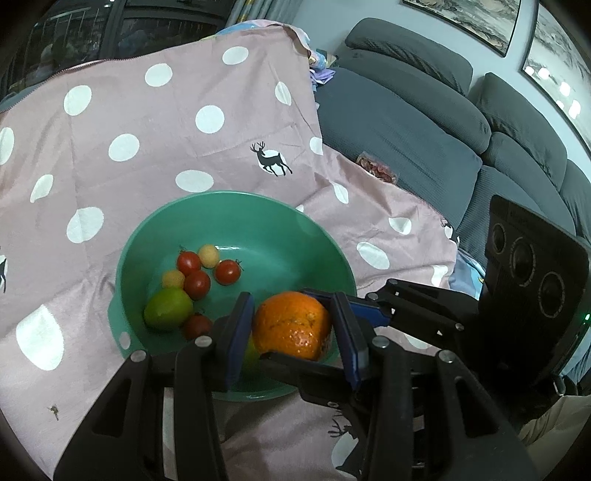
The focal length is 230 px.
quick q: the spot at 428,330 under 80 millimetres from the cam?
No
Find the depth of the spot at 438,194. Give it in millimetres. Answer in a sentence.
The z-distance from the camera to the spot at 438,194 is 562 millimetres.
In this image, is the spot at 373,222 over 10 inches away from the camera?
Yes
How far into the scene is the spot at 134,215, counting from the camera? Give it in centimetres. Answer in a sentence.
The camera is separated from the spot at 134,215 by 26.1 centimetres.
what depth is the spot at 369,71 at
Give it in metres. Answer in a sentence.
The distance between the lens and the spot at 369,71 is 0.664 metres.
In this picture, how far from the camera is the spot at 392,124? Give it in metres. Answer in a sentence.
Seen from the camera, the spot at 392,124 lies at a depth of 0.602 metres.
